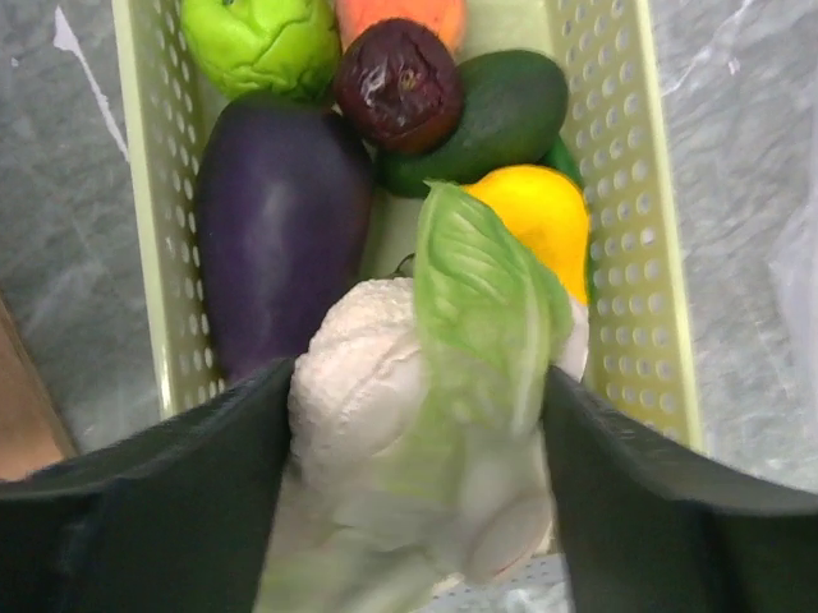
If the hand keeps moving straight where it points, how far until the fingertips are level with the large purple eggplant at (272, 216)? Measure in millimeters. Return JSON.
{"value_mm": 84}
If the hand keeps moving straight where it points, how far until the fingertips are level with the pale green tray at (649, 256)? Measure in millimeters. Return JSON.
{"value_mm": 92}
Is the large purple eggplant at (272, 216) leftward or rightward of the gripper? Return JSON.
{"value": "left"}
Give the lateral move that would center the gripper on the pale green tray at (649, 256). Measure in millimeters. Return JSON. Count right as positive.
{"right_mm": 97}
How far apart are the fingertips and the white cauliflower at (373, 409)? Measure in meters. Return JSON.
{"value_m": 0.028}
